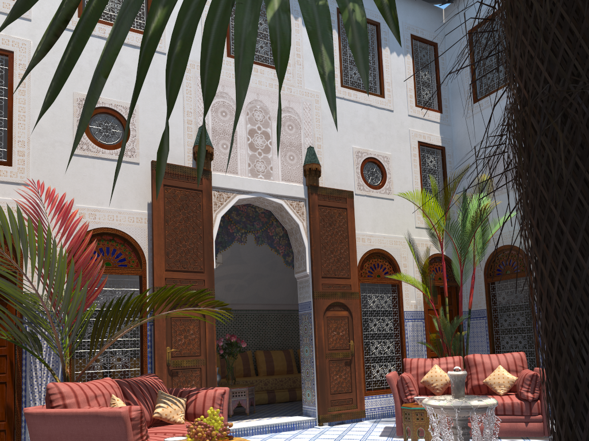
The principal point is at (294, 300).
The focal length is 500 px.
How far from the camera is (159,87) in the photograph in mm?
4696

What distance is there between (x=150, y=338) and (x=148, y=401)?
111 cm

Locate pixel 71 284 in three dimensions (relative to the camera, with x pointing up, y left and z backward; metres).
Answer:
(0.09, 1.36, -3.06)

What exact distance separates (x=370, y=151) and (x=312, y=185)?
1015 millimetres

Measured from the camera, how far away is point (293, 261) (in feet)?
18.1

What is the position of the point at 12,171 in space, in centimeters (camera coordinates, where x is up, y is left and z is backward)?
(103, 225, -402)

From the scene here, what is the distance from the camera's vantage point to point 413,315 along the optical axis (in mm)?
5927

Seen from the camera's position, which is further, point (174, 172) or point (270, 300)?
point (270, 300)

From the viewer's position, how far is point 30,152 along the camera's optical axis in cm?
410

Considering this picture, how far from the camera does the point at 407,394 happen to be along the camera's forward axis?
4364 mm

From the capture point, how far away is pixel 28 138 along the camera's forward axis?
410 centimetres

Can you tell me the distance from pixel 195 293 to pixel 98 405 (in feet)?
4.00

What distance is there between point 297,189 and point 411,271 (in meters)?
1.73

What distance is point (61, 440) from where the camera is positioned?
262 cm

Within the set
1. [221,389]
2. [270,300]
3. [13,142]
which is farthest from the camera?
[270,300]

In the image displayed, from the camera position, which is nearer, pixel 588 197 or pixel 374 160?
pixel 588 197

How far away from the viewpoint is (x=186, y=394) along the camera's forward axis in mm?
3630

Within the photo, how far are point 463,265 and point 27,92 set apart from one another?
422cm

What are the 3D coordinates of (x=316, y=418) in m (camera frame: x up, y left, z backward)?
(-1.21, -0.23, -5.13)

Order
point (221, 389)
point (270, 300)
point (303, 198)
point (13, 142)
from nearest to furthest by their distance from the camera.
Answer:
point (221, 389) < point (13, 142) < point (303, 198) < point (270, 300)

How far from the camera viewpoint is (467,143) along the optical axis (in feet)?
21.0

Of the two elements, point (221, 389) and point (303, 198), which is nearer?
point (221, 389)

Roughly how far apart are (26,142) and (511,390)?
15.2ft
